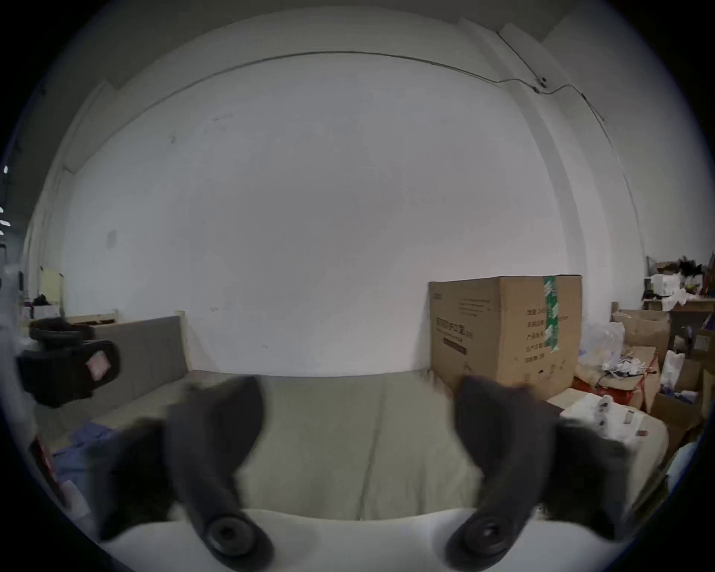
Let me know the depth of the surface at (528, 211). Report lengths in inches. 46 in
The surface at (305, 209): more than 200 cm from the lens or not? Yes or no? no
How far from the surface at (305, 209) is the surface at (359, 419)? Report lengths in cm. 105 cm
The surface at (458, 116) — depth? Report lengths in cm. 113 cm
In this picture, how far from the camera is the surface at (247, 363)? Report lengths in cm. 108 cm
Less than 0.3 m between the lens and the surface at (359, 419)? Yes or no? no
